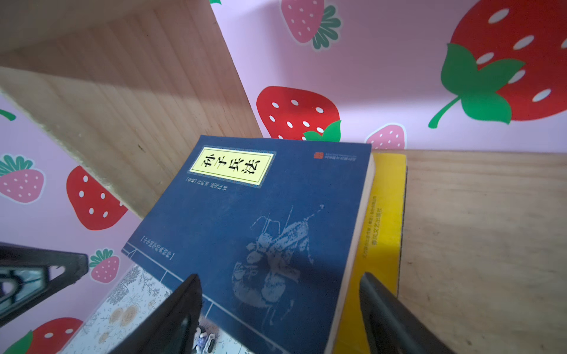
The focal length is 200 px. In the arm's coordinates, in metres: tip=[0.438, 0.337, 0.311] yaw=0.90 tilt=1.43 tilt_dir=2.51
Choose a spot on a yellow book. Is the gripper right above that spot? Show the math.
Yellow book: pixel (386, 199)
Spot straight below the gripper: (287, 301)
Error right in the picture ≈ 0.073 m
Error up in the picture ≈ 0.057 m
Picture right, in the arm's axes = (cos(yaw), sin(yaw)) = (cos(0.90), sin(0.90)) = (0.622, 0.783)
Picture up, in the arm's axes = (-sin(yaw), cos(yaw)) = (-0.783, 0.622)
Move = error right * picture right + error up * picture up = 0.073 * (0.622, 0.783) + 0.057 * (-0.783, 0.622) = (0.001, 0.093) m
Target = tip + move = (0.438, 0.337) + (0.001, 0.093) = (0.439, 0.430) m
Length of the move = sqrt(0.001^2 + 0.093^2) = 0.093 m
Lined up (within 0.02 m)? 0.093 >= 0.02, so no
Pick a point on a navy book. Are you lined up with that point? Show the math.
Navy book: pixel (260, 214)
Spot straight below the gripper: (287, 301)
Error right in the picture ≈ -0.015 m
Error up in the picture ≈ 0.052 m
Picture right, in the arm's axes = (cos(yaw), sin(yaw)) = (cos(0.90), sin(0.90)) = (0.622, 0.783)
Picture up, in the arm's axes = (-sin(yaw), cos(yaw)) = (-0.783, 0.622)
Move = error right * picture right + error up * picture up = -0.015 * (0.622, 0.783) + 0.052 * (-0.783, 0.622) = (-0.050, 0.021) m
Target = tip + move = (0.438, 0.337) + (-0.050, 0.021) = (0.388, 0.358) m
Length of the move = sqrt((-0.050)^2 + 0.021^2) = 0.054 m
Lined up (within 0.02 m)? 0.054 >= 0.02, so no
